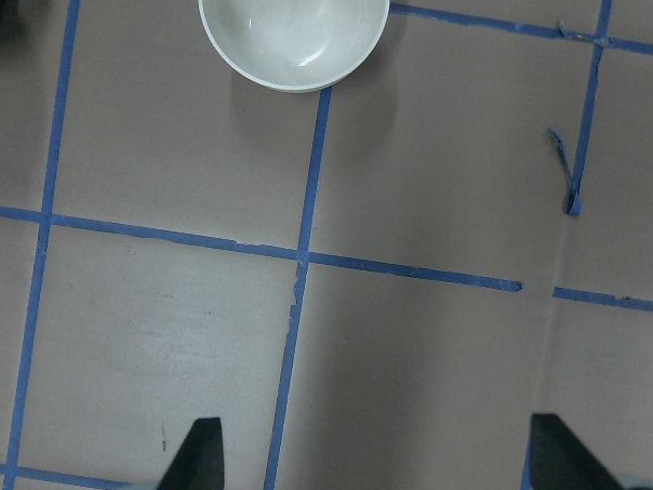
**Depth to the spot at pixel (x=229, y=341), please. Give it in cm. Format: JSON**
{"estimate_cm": 46.9}

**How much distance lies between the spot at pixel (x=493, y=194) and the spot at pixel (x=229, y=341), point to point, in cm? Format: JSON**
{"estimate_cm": 28.2}

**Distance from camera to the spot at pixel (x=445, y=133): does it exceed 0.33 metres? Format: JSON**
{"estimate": true}

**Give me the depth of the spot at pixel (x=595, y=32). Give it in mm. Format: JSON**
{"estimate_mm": 463}

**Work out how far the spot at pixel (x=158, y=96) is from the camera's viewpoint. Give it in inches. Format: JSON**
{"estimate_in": 18.3}

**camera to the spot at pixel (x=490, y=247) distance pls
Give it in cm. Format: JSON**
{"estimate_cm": 46.7}

